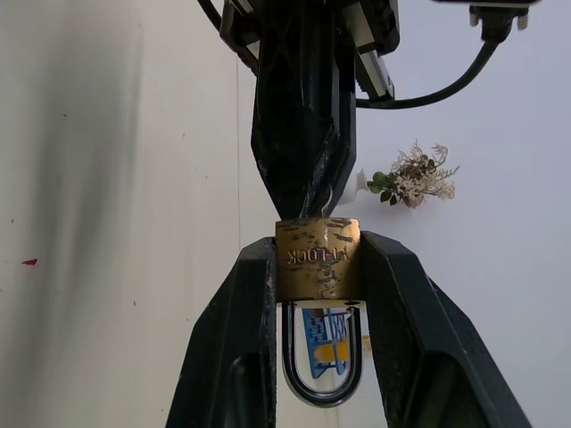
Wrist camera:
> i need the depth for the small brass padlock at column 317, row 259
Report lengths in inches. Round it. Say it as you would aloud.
Four inches.
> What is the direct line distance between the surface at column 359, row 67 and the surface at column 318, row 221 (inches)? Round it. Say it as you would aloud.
Three inches.
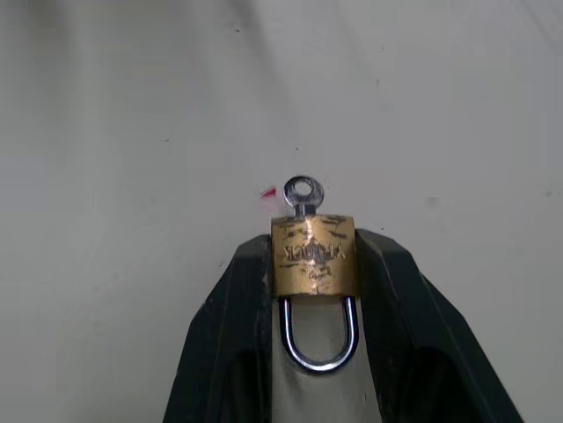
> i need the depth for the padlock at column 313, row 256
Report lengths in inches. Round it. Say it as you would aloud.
Four inches.
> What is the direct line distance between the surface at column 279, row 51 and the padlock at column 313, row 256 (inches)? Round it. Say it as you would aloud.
Four inches.
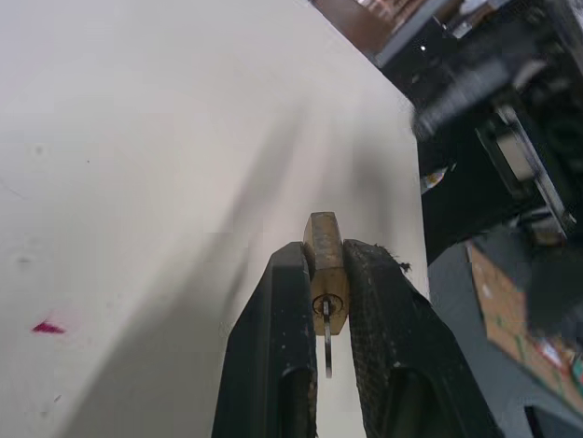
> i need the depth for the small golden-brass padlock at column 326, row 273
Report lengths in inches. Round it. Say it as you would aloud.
Three inches.
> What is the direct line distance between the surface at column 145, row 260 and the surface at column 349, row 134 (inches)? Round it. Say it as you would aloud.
Eight inches.
